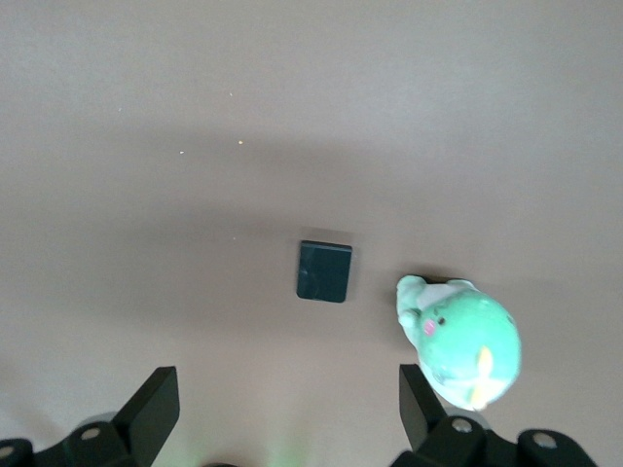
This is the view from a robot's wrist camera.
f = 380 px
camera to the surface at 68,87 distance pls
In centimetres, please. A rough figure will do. The camera is 50 centimetres from the surface at 68,87.
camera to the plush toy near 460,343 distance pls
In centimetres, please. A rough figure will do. The camera is 36 centimetres from the plush toy near 460,343.
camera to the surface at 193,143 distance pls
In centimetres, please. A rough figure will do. The camera is 50 centimetres from the surface at 193,143.
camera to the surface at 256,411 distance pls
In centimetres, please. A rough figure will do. The camera is 62 centimetres from the surface at 256,411.
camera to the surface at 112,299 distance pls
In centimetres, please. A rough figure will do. The camera is 59 centimetres from the surface at 112,299.
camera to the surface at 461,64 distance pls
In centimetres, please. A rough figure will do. The camera is 44 centimetres from the surface at 461,64.
